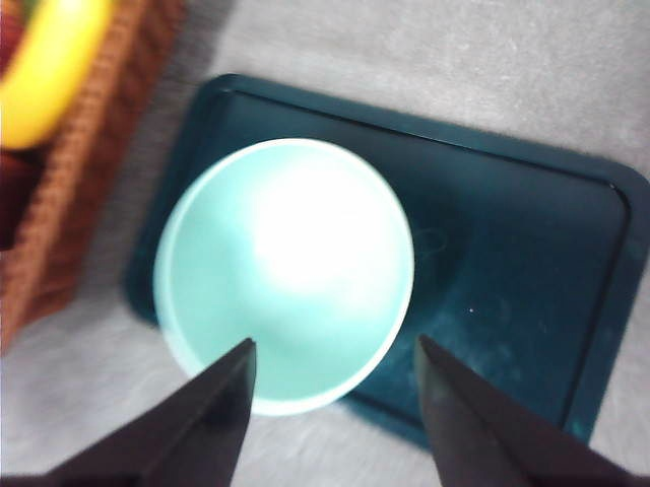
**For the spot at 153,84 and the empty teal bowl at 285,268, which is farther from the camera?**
the spot at 153,84

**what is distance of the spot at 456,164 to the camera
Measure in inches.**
about 9.7in

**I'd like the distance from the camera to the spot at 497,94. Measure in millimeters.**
about 249mm

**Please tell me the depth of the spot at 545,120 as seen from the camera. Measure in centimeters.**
about 24.0cm

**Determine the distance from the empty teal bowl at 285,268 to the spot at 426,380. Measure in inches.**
about 6.3in

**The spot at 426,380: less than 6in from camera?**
yes

